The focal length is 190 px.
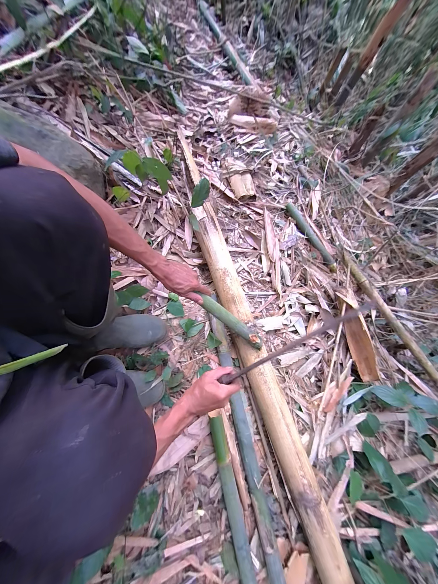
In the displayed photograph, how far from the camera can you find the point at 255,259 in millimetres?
771

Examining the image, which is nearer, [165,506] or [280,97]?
[165,506]

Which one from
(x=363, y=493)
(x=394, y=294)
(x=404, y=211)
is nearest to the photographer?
(x=363, y=493)

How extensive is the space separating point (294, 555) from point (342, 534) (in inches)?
5.64

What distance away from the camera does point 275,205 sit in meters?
0.937

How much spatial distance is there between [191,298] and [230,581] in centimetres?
75.4

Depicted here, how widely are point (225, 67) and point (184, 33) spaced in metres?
0.418

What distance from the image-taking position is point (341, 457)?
1.835 ft

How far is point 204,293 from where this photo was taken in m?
0.490

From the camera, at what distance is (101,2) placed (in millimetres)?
872

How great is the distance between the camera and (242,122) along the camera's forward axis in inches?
43.48

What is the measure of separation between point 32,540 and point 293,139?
162.4cm

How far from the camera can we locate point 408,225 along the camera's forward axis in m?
1.590

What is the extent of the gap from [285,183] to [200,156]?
48.5 centimetres

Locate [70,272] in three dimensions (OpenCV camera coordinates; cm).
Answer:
(-18.9, -2.5, 23.9)

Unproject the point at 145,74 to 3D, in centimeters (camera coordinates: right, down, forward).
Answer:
(-37.9, -111.6, 96.6)

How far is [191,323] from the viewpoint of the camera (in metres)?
0.613

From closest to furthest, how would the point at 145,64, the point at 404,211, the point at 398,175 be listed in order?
the point at 145,64
the point at 398,175
the point at 404,211

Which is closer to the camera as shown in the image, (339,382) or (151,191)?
(339,382)

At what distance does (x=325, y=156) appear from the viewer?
1.158 m

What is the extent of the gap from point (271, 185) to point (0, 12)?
125.8 cm

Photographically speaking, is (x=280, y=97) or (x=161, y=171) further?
(x=280, y=97)

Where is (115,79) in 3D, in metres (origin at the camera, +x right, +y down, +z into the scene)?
(-0.474, -0.969, 0.857)
